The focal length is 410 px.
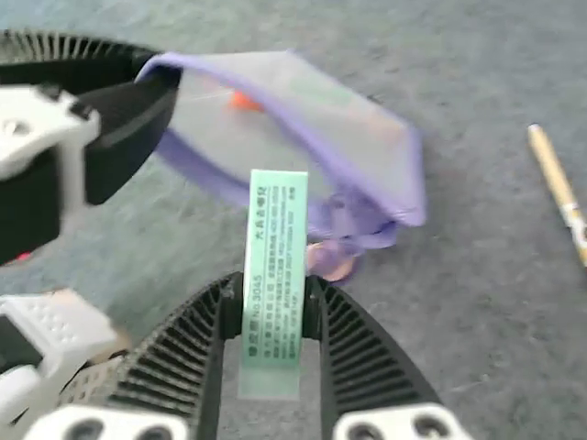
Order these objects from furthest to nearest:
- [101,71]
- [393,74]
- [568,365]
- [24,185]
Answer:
[393,74] → [568,365] → [101,71] → [24,185]

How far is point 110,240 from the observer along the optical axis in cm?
32.3

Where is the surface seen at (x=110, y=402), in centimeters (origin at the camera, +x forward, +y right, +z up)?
(7.9, -3.7, -3.5)

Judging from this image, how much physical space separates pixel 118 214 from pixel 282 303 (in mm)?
250

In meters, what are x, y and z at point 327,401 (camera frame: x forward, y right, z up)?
(0.086, 0.005, -0.037)

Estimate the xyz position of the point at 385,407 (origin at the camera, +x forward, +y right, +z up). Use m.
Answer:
(0.080, 0.016, -0.036)

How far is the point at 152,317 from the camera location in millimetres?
313

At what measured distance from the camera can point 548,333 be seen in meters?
0.31

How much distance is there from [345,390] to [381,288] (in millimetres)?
233

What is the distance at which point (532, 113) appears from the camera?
339 mm

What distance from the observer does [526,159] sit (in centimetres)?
33.1

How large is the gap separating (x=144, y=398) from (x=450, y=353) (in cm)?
27.1

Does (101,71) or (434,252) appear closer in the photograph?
(101,71)

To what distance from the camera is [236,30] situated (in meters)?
0.36

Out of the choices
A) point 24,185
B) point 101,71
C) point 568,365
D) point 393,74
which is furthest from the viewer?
point 393,74

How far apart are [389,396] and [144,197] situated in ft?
0.95

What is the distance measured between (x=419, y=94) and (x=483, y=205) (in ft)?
0.34

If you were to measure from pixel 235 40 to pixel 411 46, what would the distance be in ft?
0.49

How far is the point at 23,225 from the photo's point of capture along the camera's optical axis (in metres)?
0.11

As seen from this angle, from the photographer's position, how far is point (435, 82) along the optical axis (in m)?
0.34

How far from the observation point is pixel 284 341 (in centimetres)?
12.2

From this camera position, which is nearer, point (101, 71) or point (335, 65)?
point (101, 71)
